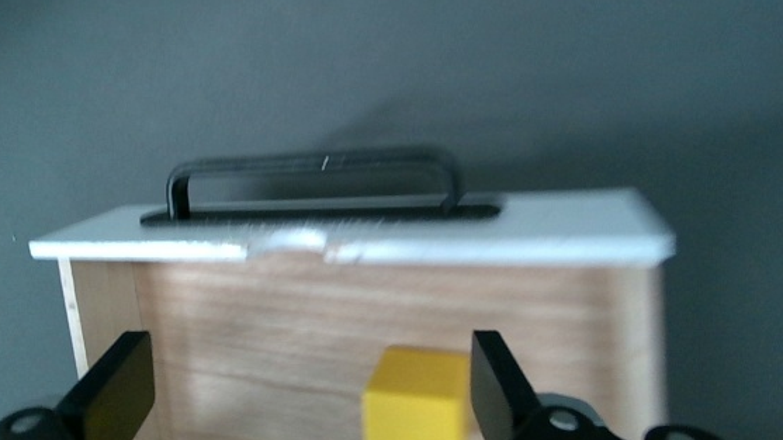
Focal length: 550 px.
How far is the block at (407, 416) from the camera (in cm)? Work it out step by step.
Actual size ~ 5.3 cm
Opposite edges: (363, 414), (467, 420)
Size in pixels = sqrt((467 - 363)**2 + (420 - 414)**2) = 104 px
Distance from the camera = focal length * actual size / size in pixels = 550 * 5.3 / 104 = 28.0 cm
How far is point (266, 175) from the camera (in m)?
0.435
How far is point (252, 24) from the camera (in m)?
0.407
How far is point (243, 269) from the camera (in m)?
0.335
